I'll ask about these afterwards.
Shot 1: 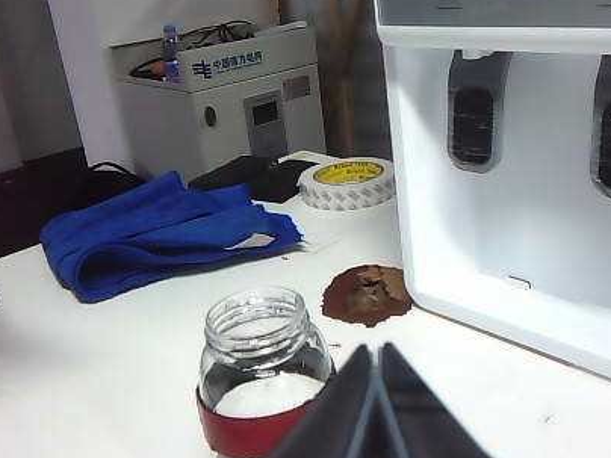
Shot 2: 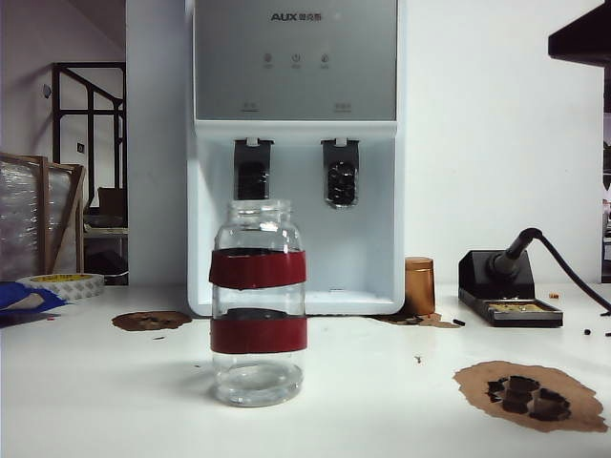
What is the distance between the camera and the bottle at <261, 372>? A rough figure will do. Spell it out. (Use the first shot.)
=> Twenty-nine centimetres.
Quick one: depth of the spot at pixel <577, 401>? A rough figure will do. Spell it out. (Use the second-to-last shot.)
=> Forty centimetres.
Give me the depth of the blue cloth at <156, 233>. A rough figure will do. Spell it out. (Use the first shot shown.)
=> Sixty-four centimetres.
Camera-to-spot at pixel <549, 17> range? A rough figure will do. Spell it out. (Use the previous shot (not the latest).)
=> Thirty-four centimetres.
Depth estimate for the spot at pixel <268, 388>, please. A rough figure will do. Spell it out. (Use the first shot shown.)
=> Twenty-nine centimetres.
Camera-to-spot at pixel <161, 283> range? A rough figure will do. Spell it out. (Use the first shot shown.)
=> Sixty-three centimetres.
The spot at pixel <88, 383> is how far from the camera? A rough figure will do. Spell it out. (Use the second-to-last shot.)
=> Fifty centimetres.
